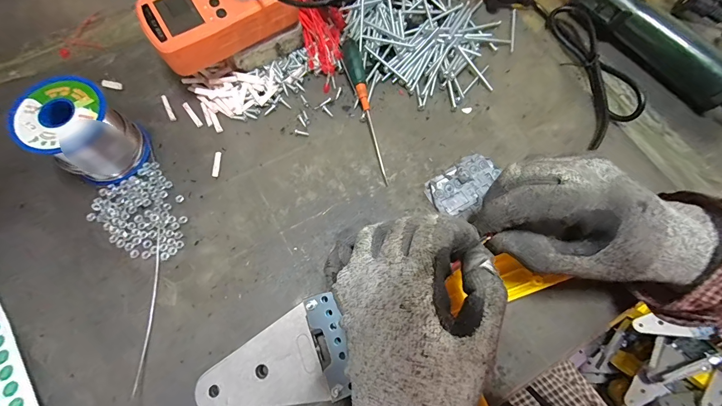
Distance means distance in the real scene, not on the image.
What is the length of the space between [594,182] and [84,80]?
362 mm

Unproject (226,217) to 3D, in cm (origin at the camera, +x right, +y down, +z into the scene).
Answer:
(-11.7, 1.3, 28.8)

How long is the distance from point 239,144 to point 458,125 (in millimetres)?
211

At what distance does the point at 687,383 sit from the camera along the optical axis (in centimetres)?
76.2

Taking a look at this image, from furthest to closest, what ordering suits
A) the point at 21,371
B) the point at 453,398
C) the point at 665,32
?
the point at 665,32, the point at 21,371, the point at 453,398

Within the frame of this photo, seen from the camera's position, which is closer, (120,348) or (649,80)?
(120,348)

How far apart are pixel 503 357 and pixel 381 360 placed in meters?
0.146

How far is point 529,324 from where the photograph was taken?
10.46 inches

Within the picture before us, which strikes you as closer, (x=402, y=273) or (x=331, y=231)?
(x=402, y=273)

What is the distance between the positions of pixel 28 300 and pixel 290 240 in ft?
0.678

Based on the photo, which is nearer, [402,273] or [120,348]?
[402,273]

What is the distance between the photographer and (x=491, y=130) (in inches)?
12.76

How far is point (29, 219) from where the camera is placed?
0.280 metres

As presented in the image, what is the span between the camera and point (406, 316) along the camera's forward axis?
15.5 cm

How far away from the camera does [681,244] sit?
0.647 feet

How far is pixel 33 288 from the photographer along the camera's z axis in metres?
0.263

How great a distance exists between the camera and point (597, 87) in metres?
0.328

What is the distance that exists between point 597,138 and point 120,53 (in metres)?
0.484

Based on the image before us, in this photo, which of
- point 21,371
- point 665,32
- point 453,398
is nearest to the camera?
point 453,398

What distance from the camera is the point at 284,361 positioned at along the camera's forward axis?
234 millimetres

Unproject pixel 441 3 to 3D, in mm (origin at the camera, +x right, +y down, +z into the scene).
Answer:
(89, -221, 364)

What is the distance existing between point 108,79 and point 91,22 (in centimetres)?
8.6

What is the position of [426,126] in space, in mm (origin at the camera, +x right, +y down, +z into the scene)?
(64, -75, 323)
